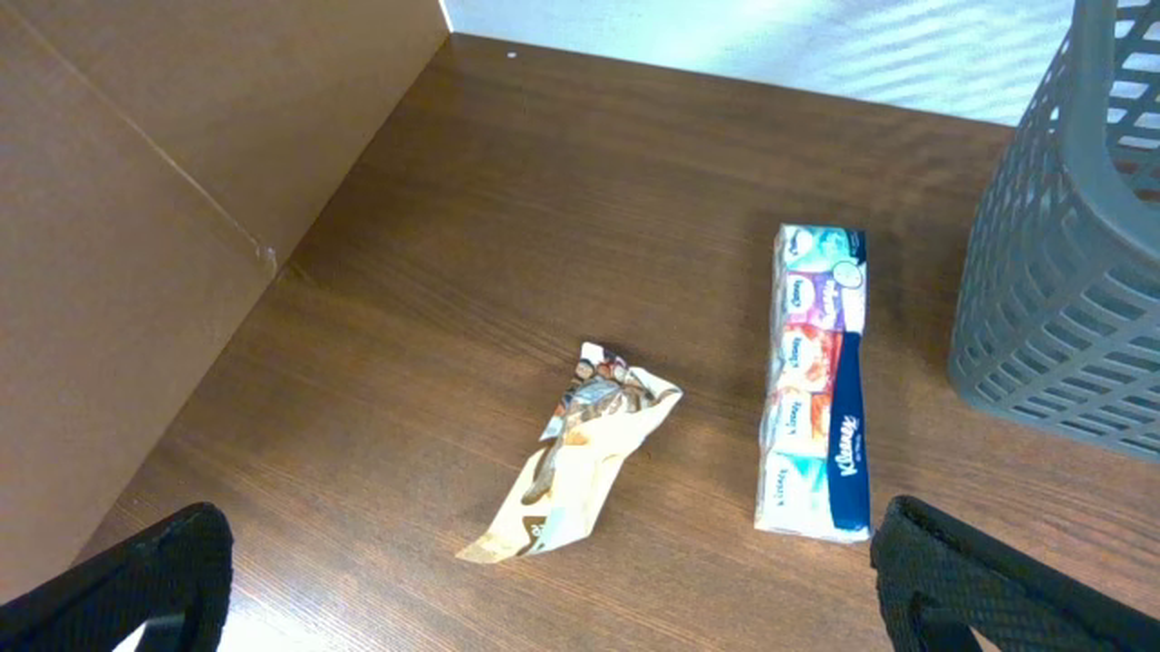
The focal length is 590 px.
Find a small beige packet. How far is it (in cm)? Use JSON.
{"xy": [618, 401], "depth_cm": 48.0}
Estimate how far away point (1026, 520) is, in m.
0.449
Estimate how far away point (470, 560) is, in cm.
47.1
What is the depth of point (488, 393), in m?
0.561
